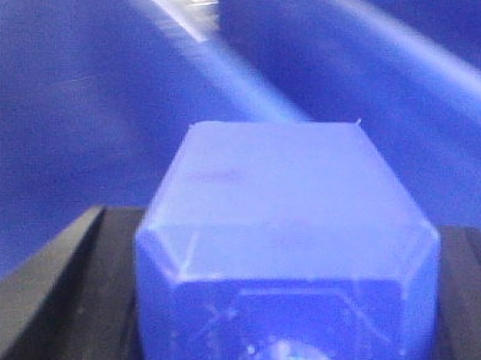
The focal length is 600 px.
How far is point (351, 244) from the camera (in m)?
0.08
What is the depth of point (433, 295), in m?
0.09
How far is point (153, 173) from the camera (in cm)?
56.1
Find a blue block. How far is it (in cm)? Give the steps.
Pixel: (287, 260)
Edges: (138, 286), (436, 286)
Size in pixels = 436 − 138 = 298 px
Actual size ≈ 4.2 cm
Depth = focal length × actual size ÷ size in pixels = 600 × 4.2 ÷ 298 = 8.5 cm
